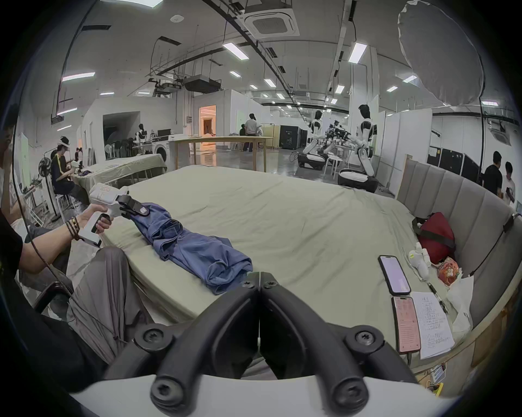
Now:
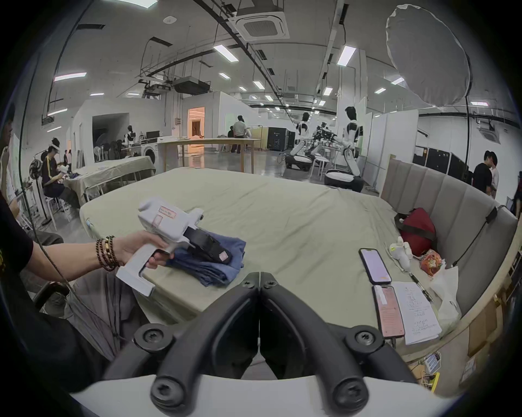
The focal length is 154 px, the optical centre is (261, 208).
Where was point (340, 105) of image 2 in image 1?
[352, 103]
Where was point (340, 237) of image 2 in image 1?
[359, 242]
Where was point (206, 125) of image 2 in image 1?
[218, 123]
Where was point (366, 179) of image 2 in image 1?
[379, 179]
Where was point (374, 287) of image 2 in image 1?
[394, 298]
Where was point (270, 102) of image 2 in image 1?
[282, 100]
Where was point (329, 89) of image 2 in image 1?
[341, 87]
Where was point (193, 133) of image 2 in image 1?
[205, 132]
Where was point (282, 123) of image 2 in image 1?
[294, 121]
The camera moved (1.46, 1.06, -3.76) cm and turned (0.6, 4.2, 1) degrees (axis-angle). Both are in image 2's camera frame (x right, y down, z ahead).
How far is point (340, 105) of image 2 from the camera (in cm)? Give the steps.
Match in image 1: (352, 103)
Lens distortion: too large to triangulate
Depth ≈ 443.2 cm
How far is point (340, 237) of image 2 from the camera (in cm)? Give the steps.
Match in image 1: (359, 242)
Lens distortion: too large to triangulate
Depth ≈ 53.4 cm
